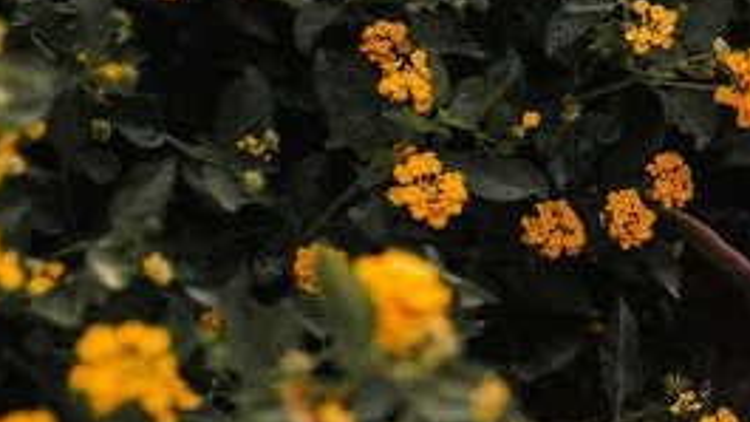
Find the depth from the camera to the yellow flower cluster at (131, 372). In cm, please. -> 86.7 cm.
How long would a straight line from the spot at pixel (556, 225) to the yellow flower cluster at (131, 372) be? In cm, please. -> 27.5 cm
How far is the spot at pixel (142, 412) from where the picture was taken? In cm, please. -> 89.2 cm.
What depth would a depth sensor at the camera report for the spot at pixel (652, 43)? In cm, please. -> It's roughly 107.4 cm from the lens.
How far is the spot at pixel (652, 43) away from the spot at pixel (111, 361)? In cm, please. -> The distance is about 28.5 cm.
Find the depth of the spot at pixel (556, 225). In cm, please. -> The camera is 111.1 cm from the spot at pixel (556, 225).
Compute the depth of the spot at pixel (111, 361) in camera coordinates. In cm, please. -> Looks like 86.5 cm.
